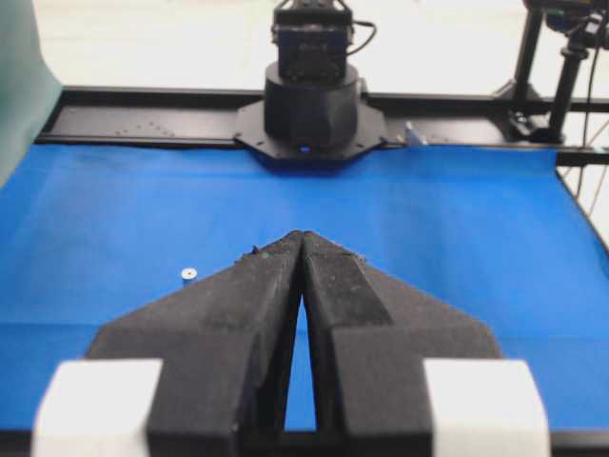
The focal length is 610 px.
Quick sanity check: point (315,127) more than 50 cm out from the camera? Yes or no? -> yes
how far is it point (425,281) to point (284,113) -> 23.9 cm
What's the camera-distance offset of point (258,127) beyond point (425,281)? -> 17.7 cm
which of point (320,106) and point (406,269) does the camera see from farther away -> point (320,106)
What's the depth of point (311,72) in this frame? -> 61.7 cm
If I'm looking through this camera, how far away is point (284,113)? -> 63.4 cm
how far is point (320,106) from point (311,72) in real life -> 3.5 cm
